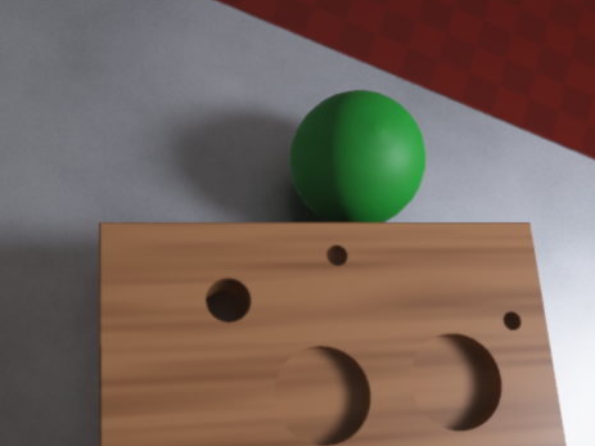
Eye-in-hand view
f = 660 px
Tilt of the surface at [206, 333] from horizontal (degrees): 0
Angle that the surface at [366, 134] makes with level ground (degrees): 10
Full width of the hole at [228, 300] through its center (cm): 1
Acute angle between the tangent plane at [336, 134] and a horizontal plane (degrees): 35
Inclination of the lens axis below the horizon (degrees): 67
